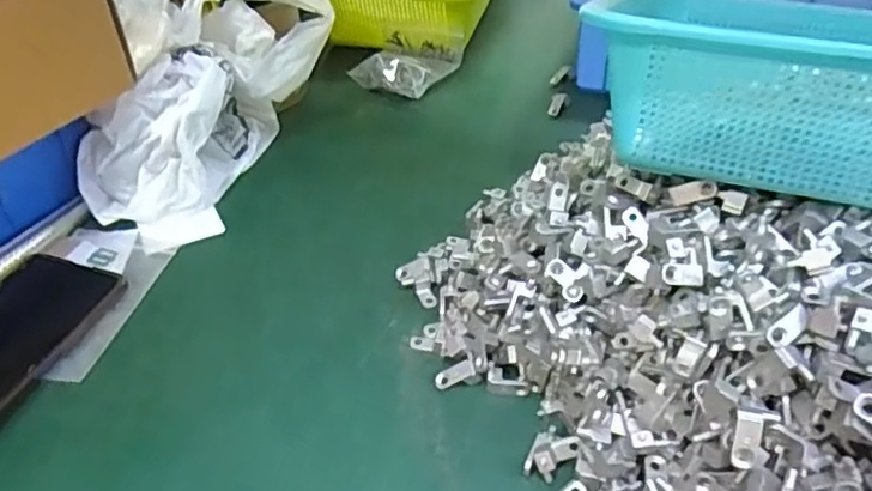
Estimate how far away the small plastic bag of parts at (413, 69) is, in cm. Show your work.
Endpoints: (347, 74), (464, 46)
True size: about 10.9 cm
Apparent size = sqrt((464 - 347)^2 + (74 - 46)^2) = 120 px
Focal length: about 720 px
Depth = focal length * true size / apparent size = 720 * 10.9 / 120 = 65.4 cm
